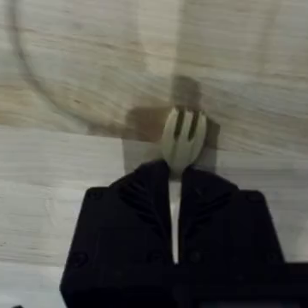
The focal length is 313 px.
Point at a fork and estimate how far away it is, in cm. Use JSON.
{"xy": [181, 136], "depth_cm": 19.9}
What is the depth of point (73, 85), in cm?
17.6
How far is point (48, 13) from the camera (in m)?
0.15
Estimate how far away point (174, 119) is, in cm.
18.6
